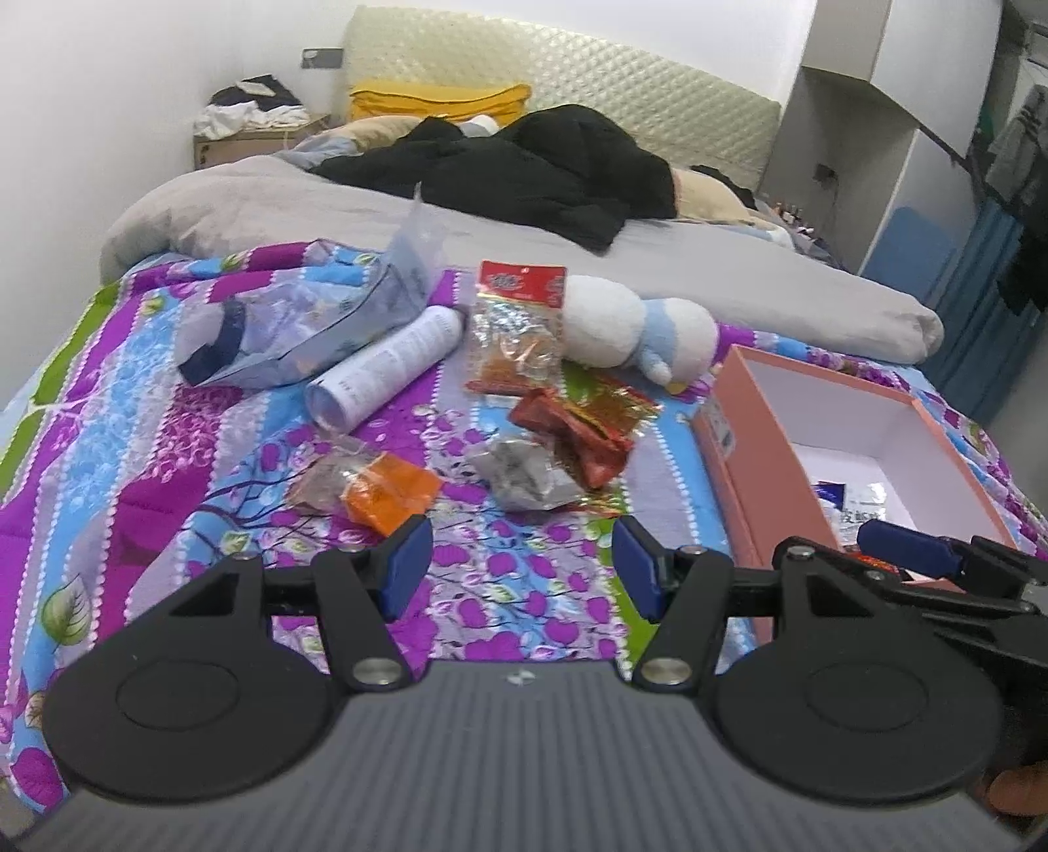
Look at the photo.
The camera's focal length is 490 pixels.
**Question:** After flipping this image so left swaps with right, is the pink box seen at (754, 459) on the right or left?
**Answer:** left

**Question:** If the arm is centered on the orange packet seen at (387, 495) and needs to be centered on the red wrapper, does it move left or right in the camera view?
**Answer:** right

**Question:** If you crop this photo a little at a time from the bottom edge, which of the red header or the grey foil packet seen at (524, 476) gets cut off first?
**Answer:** the grey foil packet

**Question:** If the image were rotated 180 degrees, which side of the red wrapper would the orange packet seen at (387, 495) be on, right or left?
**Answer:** right

